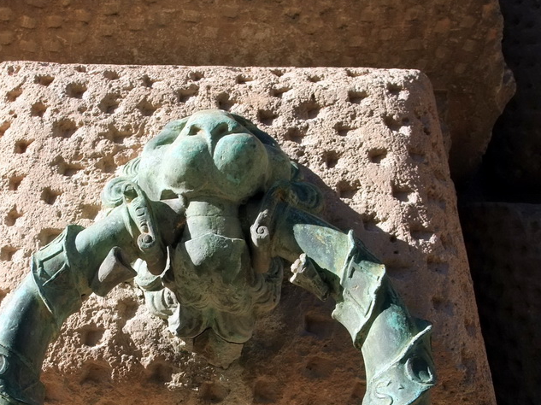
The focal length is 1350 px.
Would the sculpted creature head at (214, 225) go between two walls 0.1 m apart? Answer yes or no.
No.
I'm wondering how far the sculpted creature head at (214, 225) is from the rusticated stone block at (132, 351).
0.20 m.
